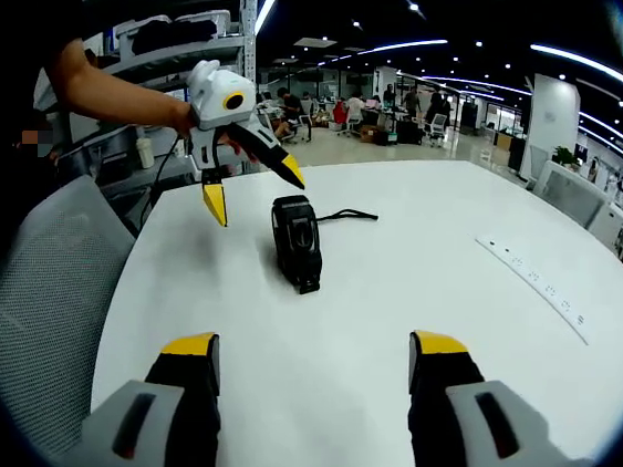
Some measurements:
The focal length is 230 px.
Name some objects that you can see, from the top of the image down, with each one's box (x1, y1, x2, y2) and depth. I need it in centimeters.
1. white office chair: [336, 113, 363, 136], 496.5 cm
2. white office chair: [423, 114, 447, 147], 486.2 cm
3. cardboard box: [360, 125, 378, 143], 456.7 cm
4. white plastic bottle: [136, 137, 155, 169], 86.7 cm
5. black tape measure: [271, 195, 322, 294], 24.3 cm

